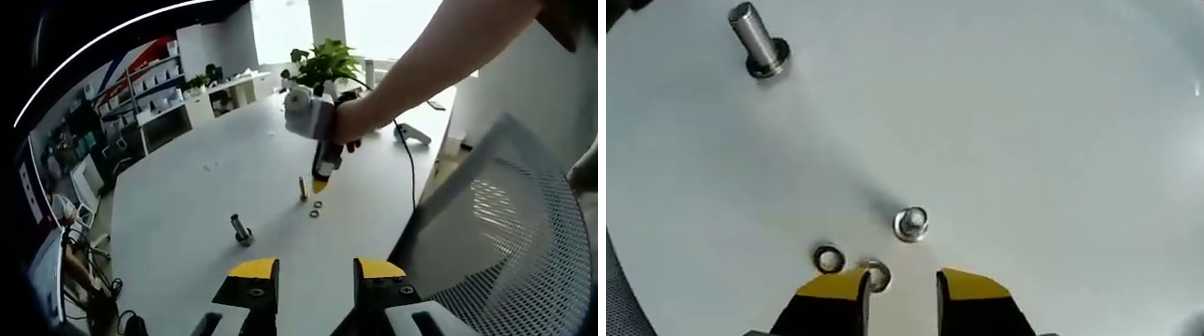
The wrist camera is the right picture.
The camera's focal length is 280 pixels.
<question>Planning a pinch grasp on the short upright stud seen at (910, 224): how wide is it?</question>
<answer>20mm</answer>
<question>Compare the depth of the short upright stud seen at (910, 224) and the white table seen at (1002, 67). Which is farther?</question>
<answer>the white table</answer>
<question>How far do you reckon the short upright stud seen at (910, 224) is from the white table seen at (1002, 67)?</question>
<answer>133mm</answer>
